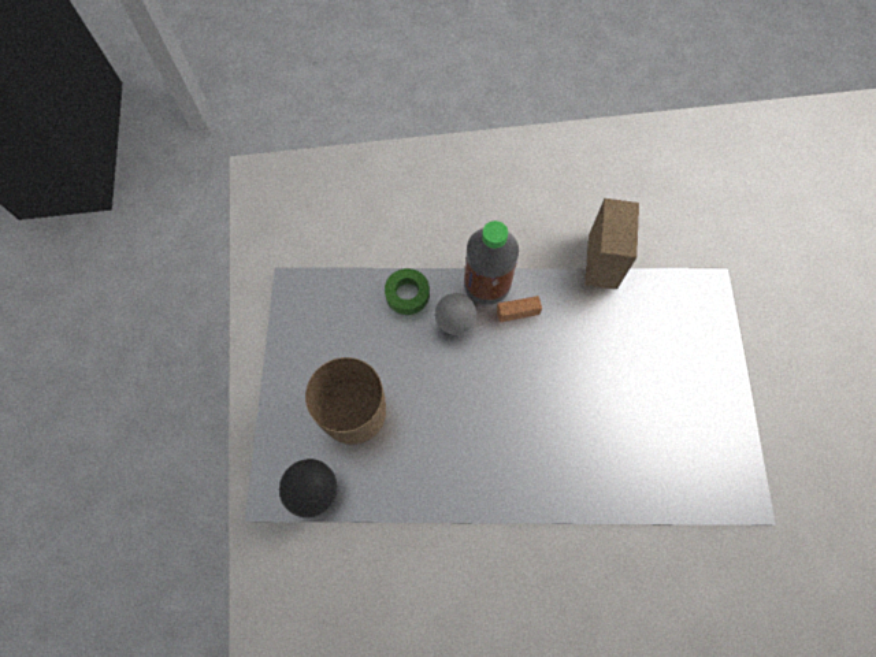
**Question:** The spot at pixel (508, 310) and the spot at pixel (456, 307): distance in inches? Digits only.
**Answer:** 3.0

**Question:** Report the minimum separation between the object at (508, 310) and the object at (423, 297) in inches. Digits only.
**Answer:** 3.6

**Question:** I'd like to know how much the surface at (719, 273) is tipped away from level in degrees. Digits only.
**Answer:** 5

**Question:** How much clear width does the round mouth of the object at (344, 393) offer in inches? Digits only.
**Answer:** 3.4

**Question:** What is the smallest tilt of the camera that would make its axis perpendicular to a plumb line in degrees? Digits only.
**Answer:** 68

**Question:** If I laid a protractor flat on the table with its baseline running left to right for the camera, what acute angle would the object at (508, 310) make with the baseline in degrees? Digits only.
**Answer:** 11

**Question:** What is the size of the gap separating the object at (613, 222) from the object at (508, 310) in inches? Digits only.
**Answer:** 2.9

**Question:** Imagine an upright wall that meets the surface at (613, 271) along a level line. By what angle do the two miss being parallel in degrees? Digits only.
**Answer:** 0

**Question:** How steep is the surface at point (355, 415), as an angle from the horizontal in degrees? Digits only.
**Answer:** 0

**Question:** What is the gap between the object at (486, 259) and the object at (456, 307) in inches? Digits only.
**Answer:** 0.5

